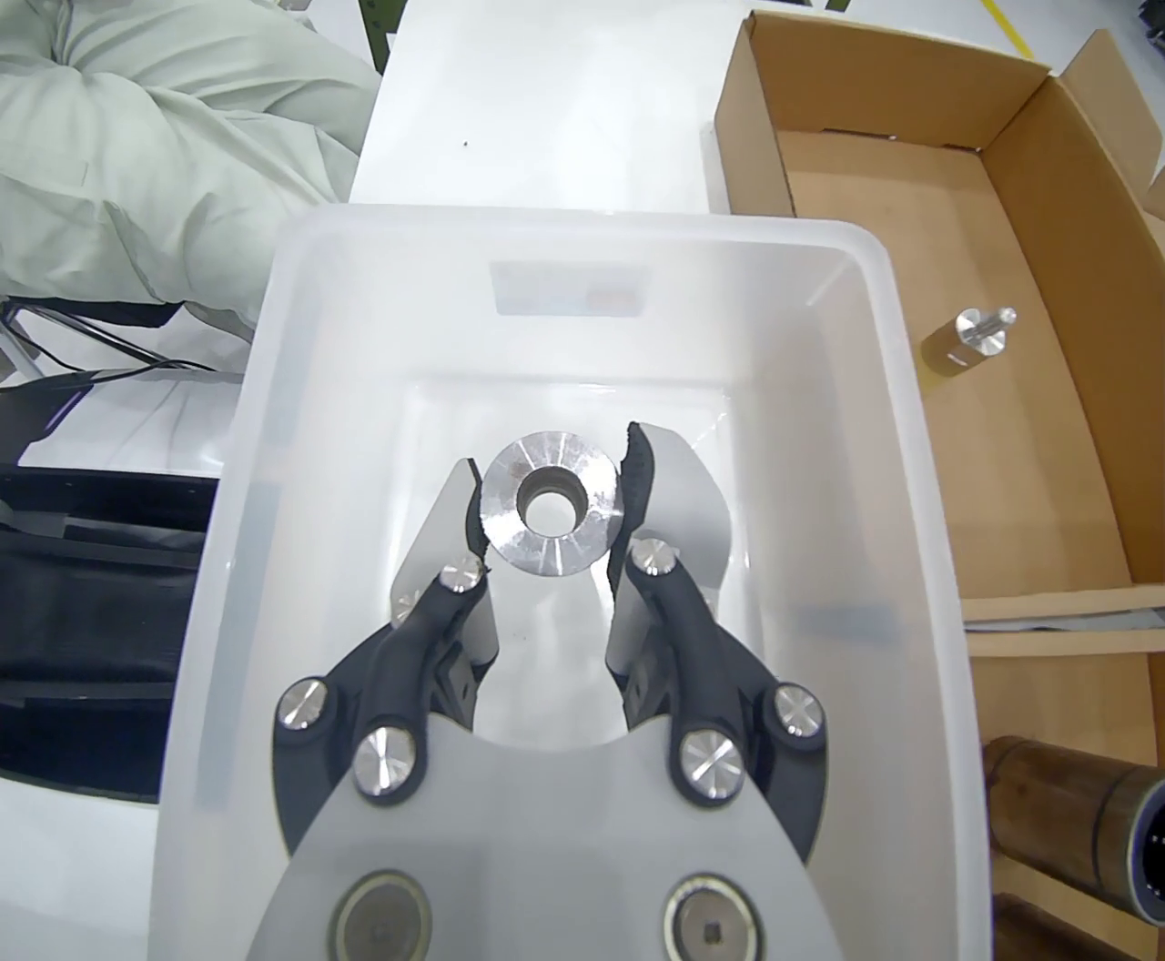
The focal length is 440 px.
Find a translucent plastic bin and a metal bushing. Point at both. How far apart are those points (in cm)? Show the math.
Translucent plastic bin: at (414, 341), depth ≈ 19.9 cm
Metal bushing: at (552, 461), depth ≈ 11.3 cm
Gap in the image plane ≈ 8.6 cm
Depth gap = 19.9 - 11.3 = 8.6 cm
Total distance = sqrt(gap in the image plane^2 + depth gap^2) = sqrt(8.6^2 + 8.6^2) = 12.2 cm
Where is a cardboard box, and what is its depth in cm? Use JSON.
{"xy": [1001, 181], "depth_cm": 27.2}
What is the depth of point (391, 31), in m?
0.586
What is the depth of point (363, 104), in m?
0.420
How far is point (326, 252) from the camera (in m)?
0.143
